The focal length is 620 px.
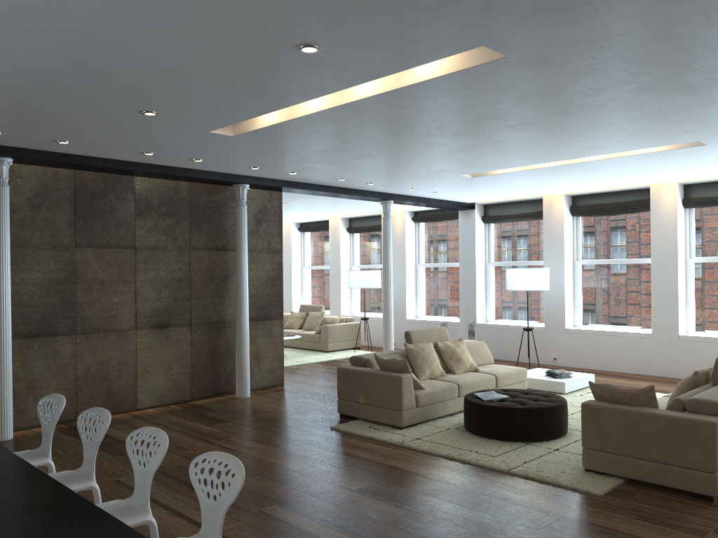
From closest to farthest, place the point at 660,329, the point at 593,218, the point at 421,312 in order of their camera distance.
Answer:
1. the point at 660,329
2. the point at 593,218
3. the point at 421,312

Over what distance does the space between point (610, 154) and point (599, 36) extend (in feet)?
13.6

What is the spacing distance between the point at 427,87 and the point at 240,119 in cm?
172

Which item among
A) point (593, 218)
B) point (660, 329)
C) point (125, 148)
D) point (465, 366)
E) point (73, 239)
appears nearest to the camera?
point (125, 148)

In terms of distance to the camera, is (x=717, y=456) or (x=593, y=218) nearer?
(x=717, y=456)

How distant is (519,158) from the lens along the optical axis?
729 cm

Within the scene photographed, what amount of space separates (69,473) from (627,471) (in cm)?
403

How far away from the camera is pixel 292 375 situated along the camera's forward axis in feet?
33.6

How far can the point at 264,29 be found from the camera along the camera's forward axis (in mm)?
3364

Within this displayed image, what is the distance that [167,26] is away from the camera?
3303 millimetres

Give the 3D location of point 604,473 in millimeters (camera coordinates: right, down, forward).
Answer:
(1995, 1659, 5048)

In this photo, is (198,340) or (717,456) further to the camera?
(198,340)

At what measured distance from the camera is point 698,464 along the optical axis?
449cm

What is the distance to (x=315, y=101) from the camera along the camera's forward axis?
16.7 ft

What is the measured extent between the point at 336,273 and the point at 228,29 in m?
11.6

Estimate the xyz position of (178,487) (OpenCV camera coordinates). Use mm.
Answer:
(-1418, 1720, 4882)

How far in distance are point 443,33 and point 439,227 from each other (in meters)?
9.82

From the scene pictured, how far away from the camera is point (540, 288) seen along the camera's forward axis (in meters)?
9.96

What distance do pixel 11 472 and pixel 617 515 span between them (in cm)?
372

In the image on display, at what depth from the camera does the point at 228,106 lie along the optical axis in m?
4.90

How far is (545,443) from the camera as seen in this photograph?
19.5 feet

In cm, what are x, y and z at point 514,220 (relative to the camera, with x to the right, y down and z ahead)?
(294, -92, 1178)

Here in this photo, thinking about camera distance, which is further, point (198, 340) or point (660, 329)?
point (660, 329)
